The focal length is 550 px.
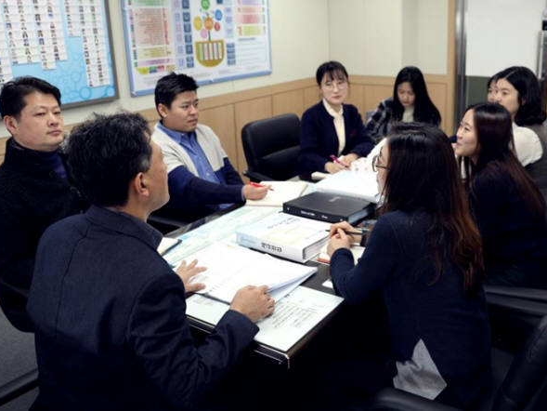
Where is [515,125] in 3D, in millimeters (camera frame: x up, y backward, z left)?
(409, -2769, -1235)

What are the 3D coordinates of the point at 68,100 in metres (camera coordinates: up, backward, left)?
(0.64, -3.36, 1.25)

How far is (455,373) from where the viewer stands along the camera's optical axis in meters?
1.41

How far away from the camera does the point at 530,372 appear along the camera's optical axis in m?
1.03

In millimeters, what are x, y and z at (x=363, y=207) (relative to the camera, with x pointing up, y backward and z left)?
(-9, -2108, -348)

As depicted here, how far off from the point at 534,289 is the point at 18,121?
1.93m

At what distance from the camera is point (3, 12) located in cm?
300

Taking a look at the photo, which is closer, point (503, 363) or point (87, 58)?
point (503, 363)

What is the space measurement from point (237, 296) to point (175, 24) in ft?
10.3

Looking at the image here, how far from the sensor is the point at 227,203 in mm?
2503

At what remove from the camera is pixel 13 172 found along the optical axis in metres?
2.01

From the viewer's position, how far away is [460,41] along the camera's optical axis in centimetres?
516

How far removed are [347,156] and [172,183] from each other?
1050mm

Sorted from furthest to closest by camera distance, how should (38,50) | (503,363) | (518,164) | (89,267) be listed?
(38,50) > (518,164) > (503,363) > (89,267)

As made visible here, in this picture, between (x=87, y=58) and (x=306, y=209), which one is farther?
(x=87, y=58)

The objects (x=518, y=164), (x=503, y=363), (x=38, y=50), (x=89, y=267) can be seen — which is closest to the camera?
(x=89, y=267)

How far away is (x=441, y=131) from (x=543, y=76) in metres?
3.90

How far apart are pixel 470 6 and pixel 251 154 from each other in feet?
10.0

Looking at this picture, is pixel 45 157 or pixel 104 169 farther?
pixel 45 157

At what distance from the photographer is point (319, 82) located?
3.40m

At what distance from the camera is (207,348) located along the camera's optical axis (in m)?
1.27

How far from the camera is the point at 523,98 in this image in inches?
112

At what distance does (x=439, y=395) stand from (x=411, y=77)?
2569mm
